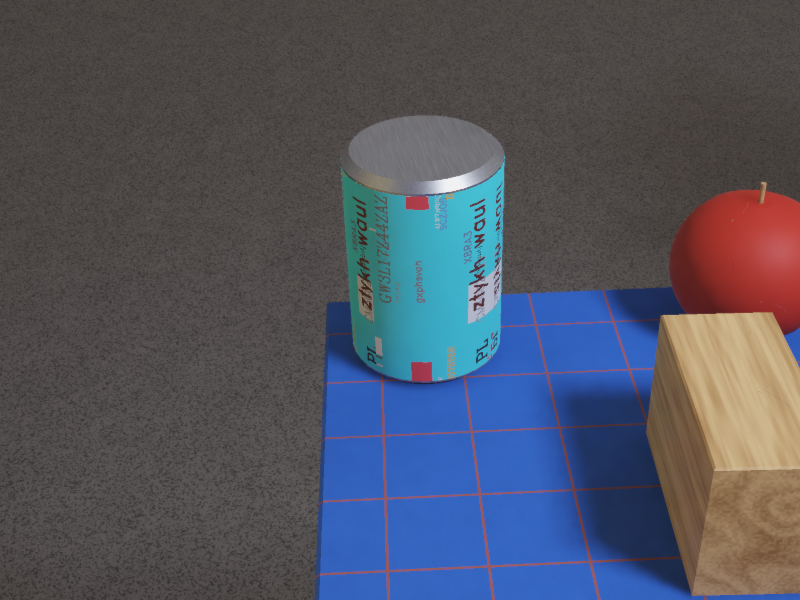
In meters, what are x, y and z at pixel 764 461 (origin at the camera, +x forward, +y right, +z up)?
(0.380, 0.127, -0.056)

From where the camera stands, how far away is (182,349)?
2068 mm

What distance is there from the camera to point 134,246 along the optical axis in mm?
2384

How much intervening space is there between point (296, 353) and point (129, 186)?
0.816m

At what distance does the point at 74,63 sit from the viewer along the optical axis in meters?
3.270

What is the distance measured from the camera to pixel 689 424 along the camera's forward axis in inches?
16.18

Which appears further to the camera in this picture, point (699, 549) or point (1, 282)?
point (1, 282)

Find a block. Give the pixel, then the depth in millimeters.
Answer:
(729, 450), 385 millimeters

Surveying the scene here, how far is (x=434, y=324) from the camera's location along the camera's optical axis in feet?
1.645

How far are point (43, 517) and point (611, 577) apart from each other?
4.788 ft

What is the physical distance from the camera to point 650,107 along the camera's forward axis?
2885 mm

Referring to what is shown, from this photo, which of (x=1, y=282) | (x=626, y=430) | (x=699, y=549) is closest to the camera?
(x=699, y=549)

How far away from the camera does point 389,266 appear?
19.20 inches

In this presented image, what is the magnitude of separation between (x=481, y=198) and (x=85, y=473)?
146.7 centimetres

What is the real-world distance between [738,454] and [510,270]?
6.167ft

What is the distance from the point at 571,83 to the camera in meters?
3.030

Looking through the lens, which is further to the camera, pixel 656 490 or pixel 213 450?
pixel 213 450

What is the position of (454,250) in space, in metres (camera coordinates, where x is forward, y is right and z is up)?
(0.481, 0.024, 0.022)
